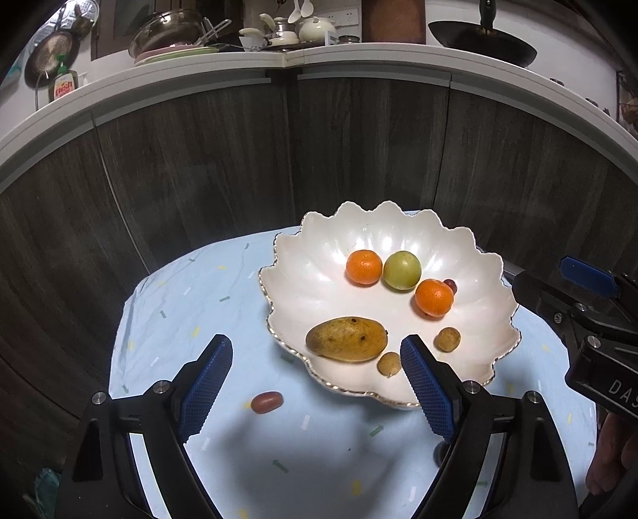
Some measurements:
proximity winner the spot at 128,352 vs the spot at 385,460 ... spot at 385,460
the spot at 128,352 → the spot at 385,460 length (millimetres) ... 305
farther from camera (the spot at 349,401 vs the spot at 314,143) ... spot at 314,143
